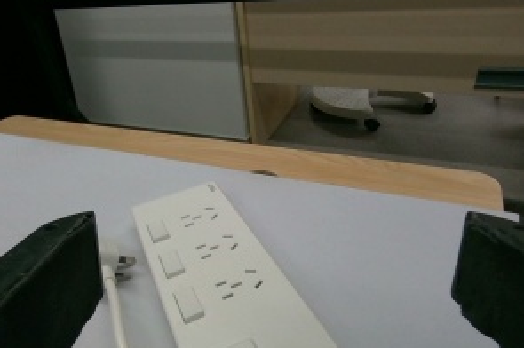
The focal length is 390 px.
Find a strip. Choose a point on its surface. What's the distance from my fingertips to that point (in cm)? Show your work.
Where the fingertips would meet: pixel (271, 222), depth ≈ 11.2 cm
Strip: pixel (230, 288), depth ≈ 26.8 cm
Forward = object depth - fingertip depth = 26.8 - 11.2 = 15.6 cm
Right of the fingertips ≈ -1.6 cm
Down from the fingertips ≈ 5.5 cm
Total distance = sqrt(forward^2 + right^2 + down^2) = sqrt(15.6^2 + (-1.6)^2 + 5.5^2) = 16.6 cm
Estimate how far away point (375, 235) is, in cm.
33.2
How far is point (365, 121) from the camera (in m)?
1.84
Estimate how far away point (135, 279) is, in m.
0.32
